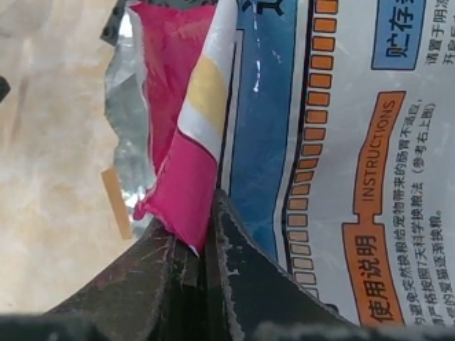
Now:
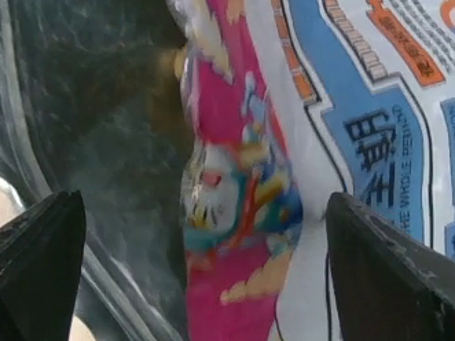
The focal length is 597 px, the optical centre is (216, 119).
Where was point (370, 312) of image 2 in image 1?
on the gripper
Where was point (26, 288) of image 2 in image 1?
on the gripper
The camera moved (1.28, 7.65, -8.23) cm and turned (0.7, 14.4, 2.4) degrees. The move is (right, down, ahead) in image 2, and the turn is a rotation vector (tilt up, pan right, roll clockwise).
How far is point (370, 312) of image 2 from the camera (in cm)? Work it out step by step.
In image 1: it moves with the camera, so can't triangulate
Depth ≈ 10.8 cm
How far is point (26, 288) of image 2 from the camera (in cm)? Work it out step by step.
In image 1: it moves with the camera, so can't triangulate
Depth ≈ 10.2 cm
